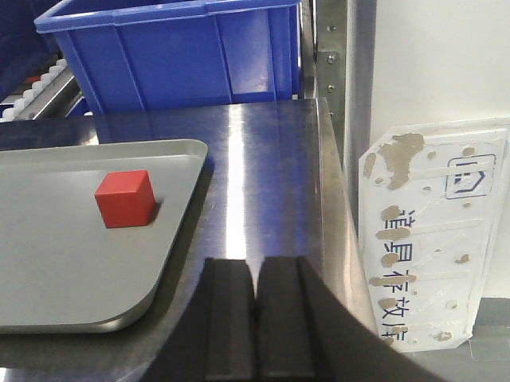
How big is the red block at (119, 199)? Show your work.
True size ≈ 4.8 cm
Edges: (97, 201), (154, 197)
Size in pixels = sqrt((154 - 97)^2 + (201 - 197)^2) = 57 px
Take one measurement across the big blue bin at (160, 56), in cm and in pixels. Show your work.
True size ≈ 32.1 cm
Edges: (65, 56), (297, 56)
Size in pixels = 297 - 65 = 232 px
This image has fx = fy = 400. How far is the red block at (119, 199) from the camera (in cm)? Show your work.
Distance from the camera = focal length * true size / size in pixels = 400 * 4.8 / 57 = 33.7 cm
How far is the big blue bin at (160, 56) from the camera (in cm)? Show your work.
Distance from the camera = focal length * true size / size in pixels = 400 * 32.1 / 232 = 55.3 cm
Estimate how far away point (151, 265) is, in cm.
30.3
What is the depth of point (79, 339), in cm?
26.5
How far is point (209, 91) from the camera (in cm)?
57.7
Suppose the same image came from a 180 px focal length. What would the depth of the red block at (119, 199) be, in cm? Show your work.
Distance from the camera = focal length * true size / size in pixels = 180 * 4.8 / 57 = 15.2 cm
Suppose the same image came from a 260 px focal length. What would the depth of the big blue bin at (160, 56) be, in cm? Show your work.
Distance from the camera = focal length * true size / size in pixels = 260 * 32.1 / 232 = 36.0 cm
